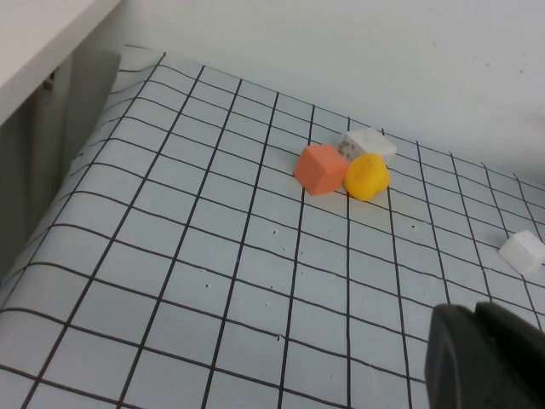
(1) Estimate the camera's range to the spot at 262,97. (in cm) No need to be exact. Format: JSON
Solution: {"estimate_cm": 66}
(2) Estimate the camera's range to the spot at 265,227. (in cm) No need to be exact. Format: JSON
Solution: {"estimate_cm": 47}
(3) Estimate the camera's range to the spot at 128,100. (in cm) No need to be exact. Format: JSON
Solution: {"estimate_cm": 57}
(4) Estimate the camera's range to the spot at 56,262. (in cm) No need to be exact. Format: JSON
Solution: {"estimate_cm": 37}
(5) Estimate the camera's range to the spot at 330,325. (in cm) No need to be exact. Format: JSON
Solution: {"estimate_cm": 41}
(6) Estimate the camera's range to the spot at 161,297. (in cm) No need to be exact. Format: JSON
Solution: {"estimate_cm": 38}
